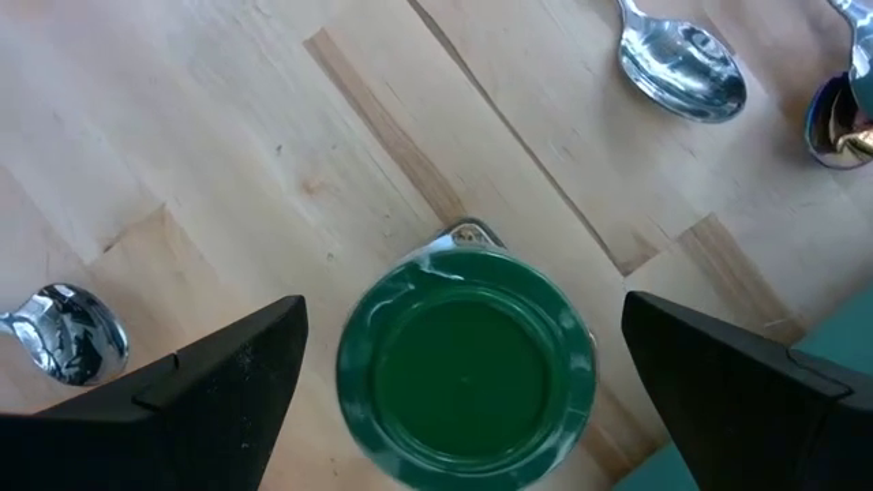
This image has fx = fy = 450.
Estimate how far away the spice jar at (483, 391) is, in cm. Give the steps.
Real size ≈ 4.4 cm
Opposite edges: (371, 288), (560, 462)
Size in pixels = sqrt((560 - 371)^2 + (462 - 288)^2) = 257 px
Distance from the camera = focal length * real size / size in pixels = 450 * 4.4 / 257 = 7.7 cm
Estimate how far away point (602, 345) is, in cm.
18.0
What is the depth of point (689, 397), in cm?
8.8
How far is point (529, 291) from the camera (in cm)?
7.3
